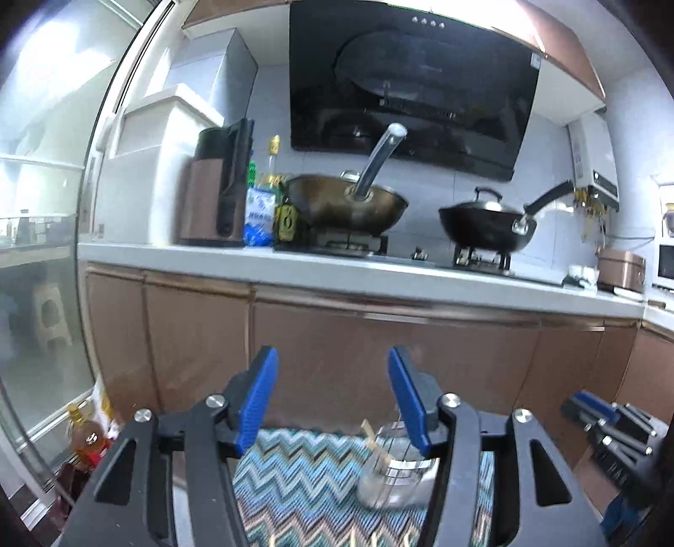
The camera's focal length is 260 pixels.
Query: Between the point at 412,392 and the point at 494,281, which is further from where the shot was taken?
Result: The point at 494,281.
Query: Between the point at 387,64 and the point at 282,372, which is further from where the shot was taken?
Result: The point at 387,64.
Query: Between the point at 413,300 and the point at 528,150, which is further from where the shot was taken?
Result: The point at 528,150.
